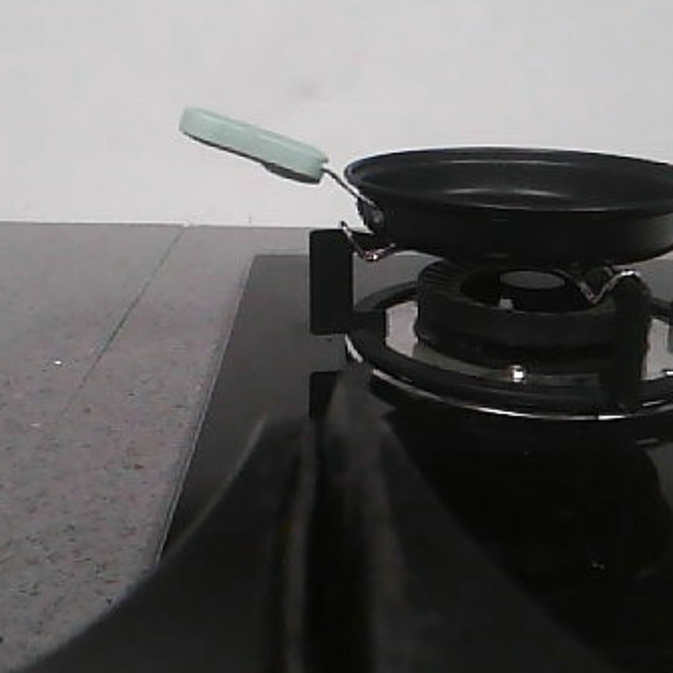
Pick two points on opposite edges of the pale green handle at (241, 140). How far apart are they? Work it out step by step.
Actual size ≈ 6.3 cm
Opposite edges: (182, 119), (324, 170)
Size in the image = √((324 − 182)² + (170 − 119)²) = 151 px
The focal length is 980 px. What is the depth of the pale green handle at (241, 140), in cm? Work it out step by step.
Distance from the camera = focal length × actual size / size in the image = 980 × 6.3 / 151 = 40.9 cm
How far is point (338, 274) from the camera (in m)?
0.452
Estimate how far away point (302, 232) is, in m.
0.732
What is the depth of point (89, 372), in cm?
45.6
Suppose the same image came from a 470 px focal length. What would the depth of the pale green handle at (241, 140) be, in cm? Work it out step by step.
Distance from the camera = focal length × actual size / size in the image = 470 × 6.3 / 151 = 19.6 cm
